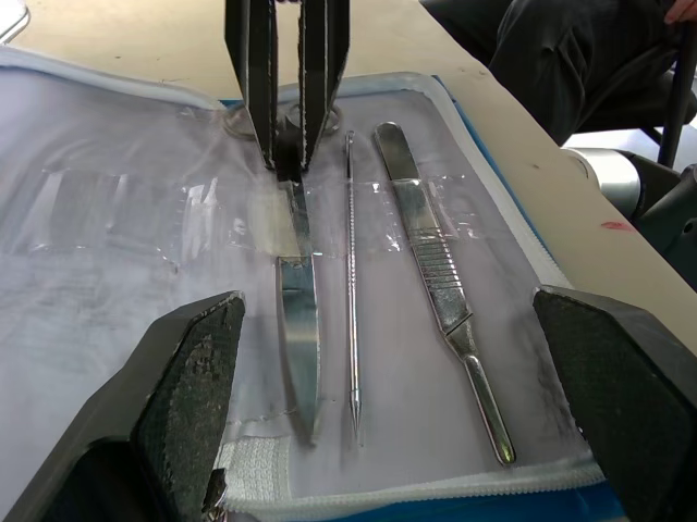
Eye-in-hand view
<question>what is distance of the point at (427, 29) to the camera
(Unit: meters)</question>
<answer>0.257 m.</answer>
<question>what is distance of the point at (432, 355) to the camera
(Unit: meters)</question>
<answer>0.095 m.</answer>
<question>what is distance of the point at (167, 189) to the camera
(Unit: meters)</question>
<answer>0.134 m.</answer>
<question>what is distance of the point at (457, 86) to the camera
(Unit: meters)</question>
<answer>0.197 m.</answer>
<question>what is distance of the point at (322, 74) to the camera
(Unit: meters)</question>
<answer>0.130 m.</answer>
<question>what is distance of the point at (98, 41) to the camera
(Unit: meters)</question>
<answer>0.266 m.</answer>
